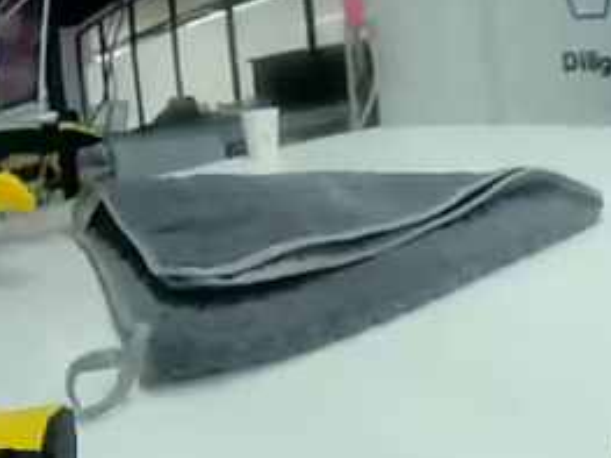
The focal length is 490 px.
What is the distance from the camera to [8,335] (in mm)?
259

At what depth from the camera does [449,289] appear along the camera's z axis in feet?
0.866

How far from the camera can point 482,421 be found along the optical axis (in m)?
0.157

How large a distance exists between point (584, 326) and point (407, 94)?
9.190ft

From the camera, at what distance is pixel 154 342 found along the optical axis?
21.6 centimetres

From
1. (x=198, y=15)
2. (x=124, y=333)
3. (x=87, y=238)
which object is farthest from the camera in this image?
(x=198, y=15)

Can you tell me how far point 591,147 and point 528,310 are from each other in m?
0.551

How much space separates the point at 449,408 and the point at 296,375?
0.068m

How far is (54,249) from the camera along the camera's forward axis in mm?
439

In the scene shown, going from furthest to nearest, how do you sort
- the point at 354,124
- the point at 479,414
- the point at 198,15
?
the point at 198,15, the point at 354,124, the point at 479,414

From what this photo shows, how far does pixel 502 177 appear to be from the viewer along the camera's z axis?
342mm

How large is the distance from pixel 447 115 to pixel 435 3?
26.25 inches

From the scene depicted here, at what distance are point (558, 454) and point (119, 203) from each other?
1.207 ft

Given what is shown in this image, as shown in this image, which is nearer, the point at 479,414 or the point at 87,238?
the point at 479,414

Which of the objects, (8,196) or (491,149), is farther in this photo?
(491,149)

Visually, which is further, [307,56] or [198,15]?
[198,15]

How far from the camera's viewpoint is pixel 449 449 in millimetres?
146

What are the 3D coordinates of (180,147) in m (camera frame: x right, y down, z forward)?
(-0.651, -0.414, 2.466)

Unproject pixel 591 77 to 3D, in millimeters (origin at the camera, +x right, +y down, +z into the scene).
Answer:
(1517, -790, 2213)

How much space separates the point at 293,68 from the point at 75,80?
3235 mm

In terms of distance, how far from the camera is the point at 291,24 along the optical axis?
397.0cm

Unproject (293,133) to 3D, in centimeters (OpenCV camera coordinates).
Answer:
(-7.7, -61.8, 316.3)

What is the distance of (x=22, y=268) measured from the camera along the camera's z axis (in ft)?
1.286
